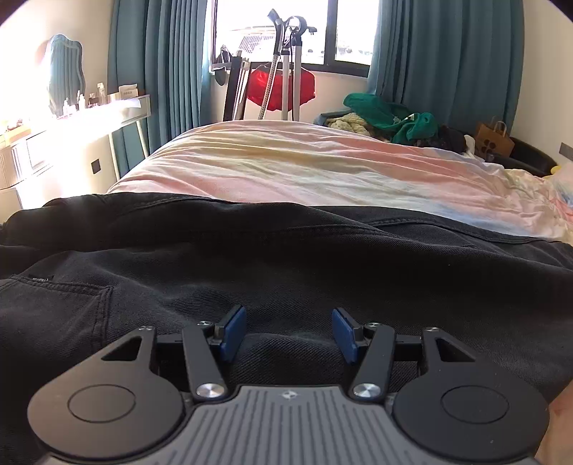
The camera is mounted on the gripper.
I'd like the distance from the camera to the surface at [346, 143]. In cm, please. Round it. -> The camera is 62 centimeters from the surface at [346, 143].
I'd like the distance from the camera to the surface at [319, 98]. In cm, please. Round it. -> The camera is 170 centimeters from the surface at [319, 98].
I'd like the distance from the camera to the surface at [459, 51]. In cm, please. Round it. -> The camera is 121 centimeters from the surface at [459, 51].
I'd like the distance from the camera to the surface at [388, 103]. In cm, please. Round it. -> The camera is 151 centimeters from the surface at [388, 103].
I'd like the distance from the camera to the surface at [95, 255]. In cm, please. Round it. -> The camera is 20 centimeters from the surface at [95, 255].
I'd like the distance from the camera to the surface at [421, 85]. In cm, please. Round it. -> The camera is 145 centimeters from the surface at [421, 85].
